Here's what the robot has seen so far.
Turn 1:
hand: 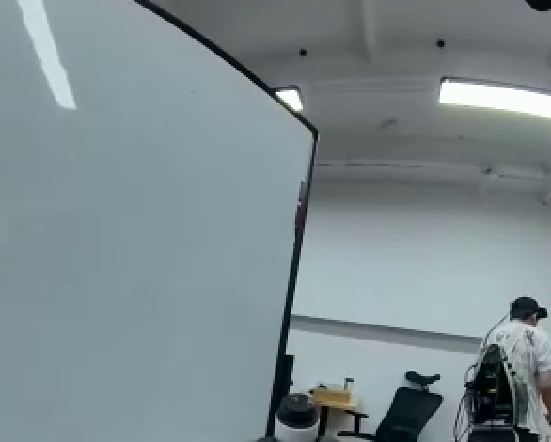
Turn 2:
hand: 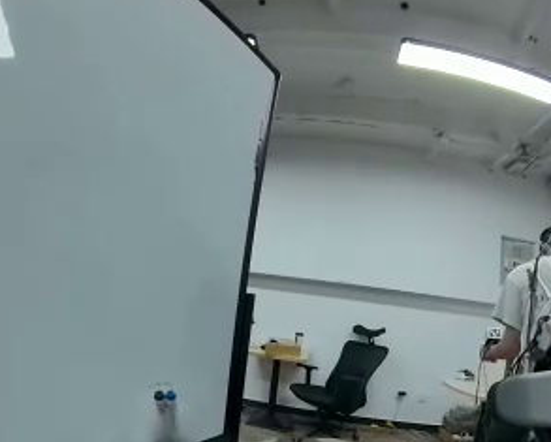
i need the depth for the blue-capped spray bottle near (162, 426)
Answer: 36 cm
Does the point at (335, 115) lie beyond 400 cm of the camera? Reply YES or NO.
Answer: NO
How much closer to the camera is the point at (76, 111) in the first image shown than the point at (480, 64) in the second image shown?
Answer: 127 cm
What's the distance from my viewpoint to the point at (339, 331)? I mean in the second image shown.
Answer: 273 cm
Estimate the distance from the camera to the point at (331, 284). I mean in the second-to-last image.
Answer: 296 cm
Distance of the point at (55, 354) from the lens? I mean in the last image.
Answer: 29 cm
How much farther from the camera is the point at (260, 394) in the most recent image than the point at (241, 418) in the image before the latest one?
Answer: 212 cm
